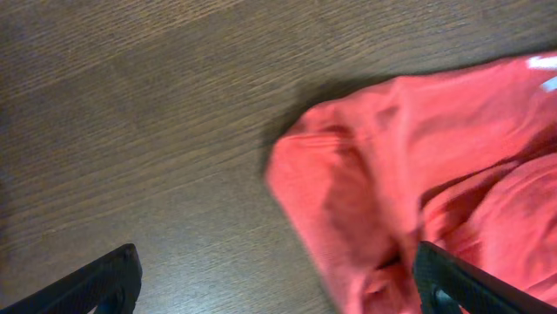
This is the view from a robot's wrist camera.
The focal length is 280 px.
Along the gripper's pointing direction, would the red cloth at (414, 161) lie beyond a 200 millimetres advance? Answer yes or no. No
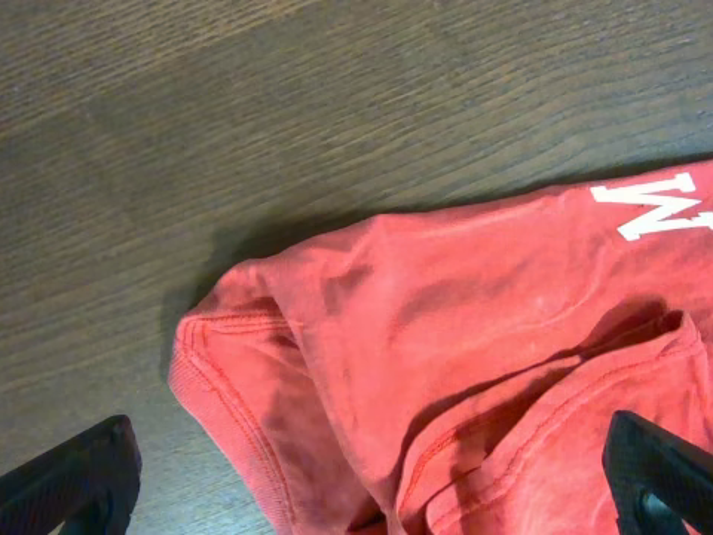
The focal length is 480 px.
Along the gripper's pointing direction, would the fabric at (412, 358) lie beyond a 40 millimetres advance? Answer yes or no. Yes
